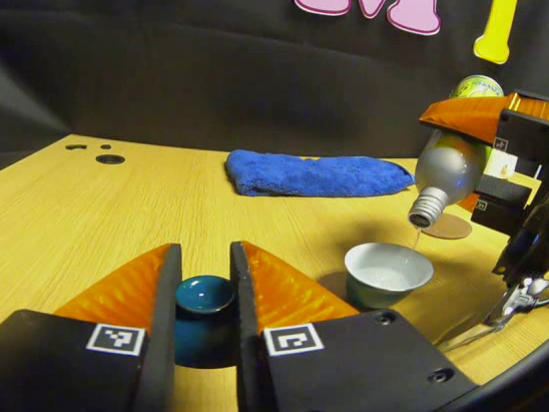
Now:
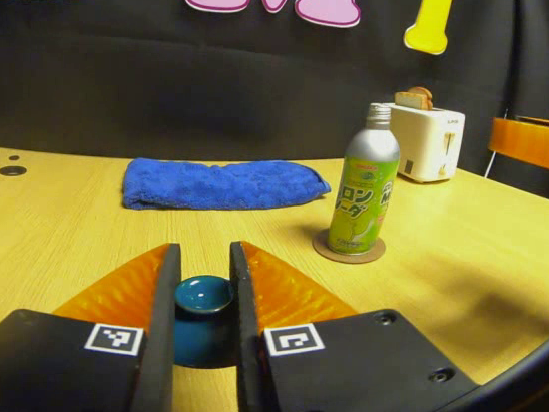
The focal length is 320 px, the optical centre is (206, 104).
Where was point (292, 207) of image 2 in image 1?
[386, 195]
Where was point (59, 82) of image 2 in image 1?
[166, 72]
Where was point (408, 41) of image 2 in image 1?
[477, 50]
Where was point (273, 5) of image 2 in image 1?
[370, 11]
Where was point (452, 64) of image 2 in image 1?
[512, 73]
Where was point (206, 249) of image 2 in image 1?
[329, 230]
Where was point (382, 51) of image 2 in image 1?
[454, 58]
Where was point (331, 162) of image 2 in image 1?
[405, 160]
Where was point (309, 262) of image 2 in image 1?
[415, 240]
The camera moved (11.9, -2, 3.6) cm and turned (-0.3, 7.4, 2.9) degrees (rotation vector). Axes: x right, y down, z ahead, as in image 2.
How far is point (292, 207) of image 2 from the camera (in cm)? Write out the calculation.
Match in image 1: (386, 195)
Lens distortion: too large to triangulate
Depth by eye ~ 48.1 cm
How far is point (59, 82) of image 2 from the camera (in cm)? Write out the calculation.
Match in image 1: (166, 72)
Lens distortion: too large to triangulate
Depth by eye ~ 57.0 cm
